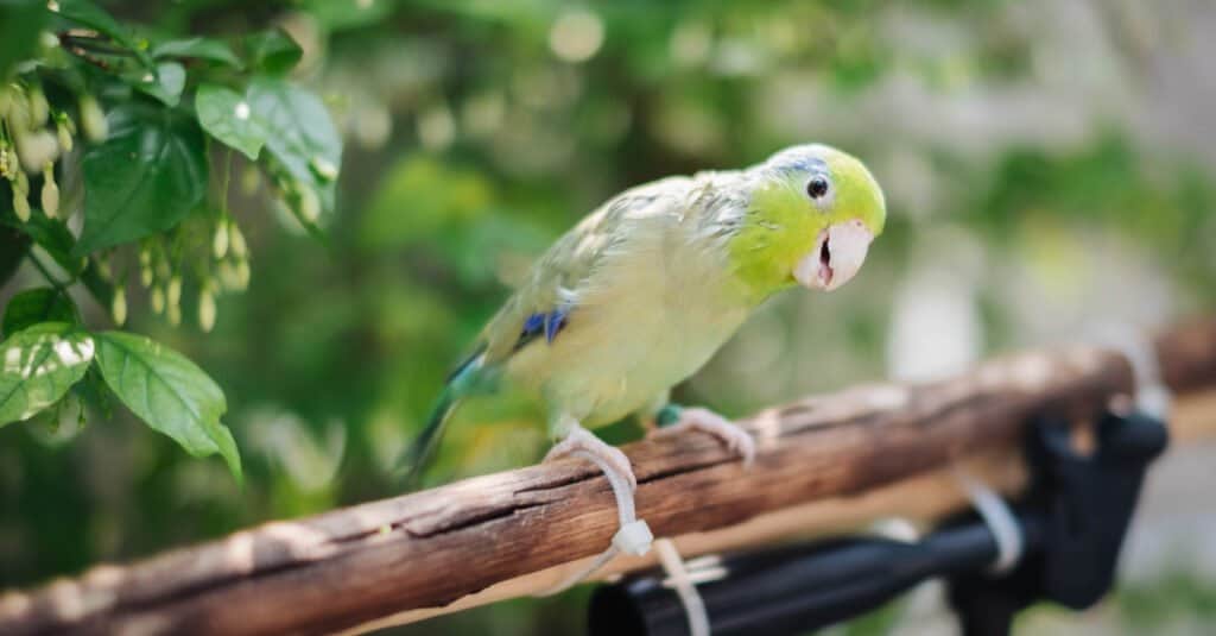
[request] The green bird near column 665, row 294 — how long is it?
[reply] I'd guess 0.113 m.
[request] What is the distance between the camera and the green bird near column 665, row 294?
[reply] It's 0.319 m away.
